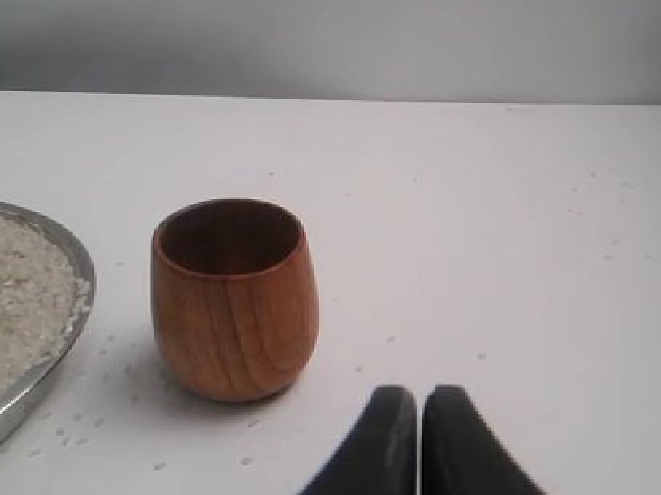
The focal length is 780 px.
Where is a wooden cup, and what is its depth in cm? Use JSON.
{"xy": [234, 292], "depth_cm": 32.2}
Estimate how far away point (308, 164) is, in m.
0.59
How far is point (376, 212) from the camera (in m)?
0.53
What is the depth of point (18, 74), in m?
0.72
